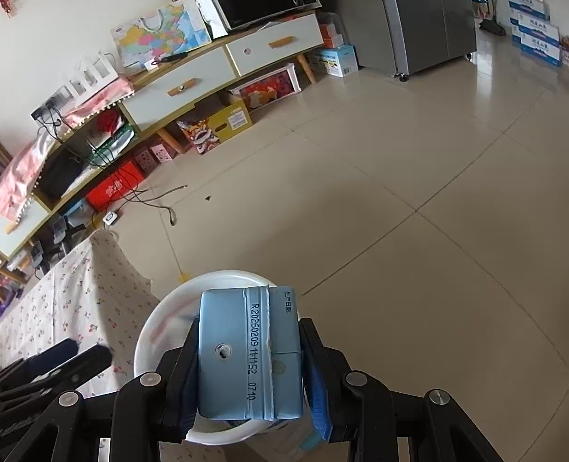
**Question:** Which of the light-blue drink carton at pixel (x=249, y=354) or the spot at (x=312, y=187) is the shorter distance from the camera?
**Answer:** the light-blue drink carton at pixel (x=249, y=354)

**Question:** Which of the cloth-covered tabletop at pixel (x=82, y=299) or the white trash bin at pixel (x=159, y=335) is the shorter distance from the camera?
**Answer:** the white trash bin

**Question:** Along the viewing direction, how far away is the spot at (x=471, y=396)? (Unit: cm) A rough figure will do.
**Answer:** 37cm

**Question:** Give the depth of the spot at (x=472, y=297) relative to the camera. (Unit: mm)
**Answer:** 490mm

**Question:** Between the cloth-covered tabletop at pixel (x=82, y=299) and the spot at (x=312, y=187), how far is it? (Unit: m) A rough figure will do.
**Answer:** 0.66m

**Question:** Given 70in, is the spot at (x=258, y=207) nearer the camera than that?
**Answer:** yes

